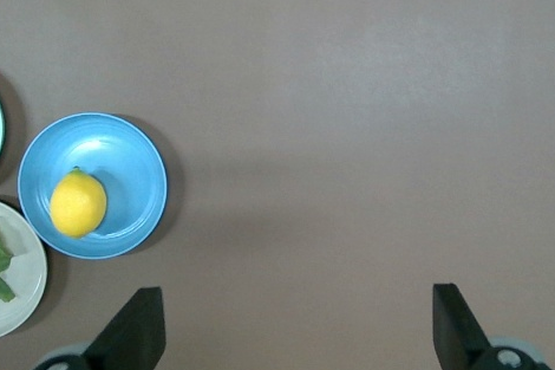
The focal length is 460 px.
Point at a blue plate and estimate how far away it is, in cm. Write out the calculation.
Position in the image: (99, 143)
Endpoints: (18, 185), (165, 185)
Size in the image = 165 - 18 = 147 px
Real size: about 19.7 cm
Distance = focal length * real size / size in the image = 460 * 19.7 / 147 = 61.6 cm
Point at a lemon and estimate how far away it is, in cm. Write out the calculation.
Position in the image: (79, 196)
Endpoints: (54, 188), (100, 222)
Size in the image = sqrt((100 - 54)^2 + (222 - 188)^2) = 57 px
Real size: about 7.1 cm
Distance = focal length * real size / size in the image = 460 * 7.1 / 57 = 57.3 cm
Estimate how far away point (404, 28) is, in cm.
63.5
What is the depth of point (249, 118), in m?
0.636
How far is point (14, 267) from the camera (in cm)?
62.7
